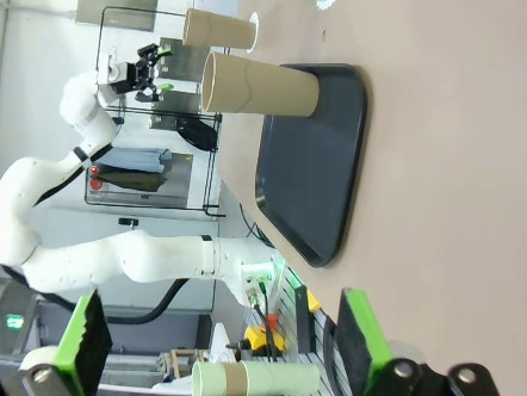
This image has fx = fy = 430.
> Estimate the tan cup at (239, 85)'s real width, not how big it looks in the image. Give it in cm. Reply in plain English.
It's about 7.0 cm across.
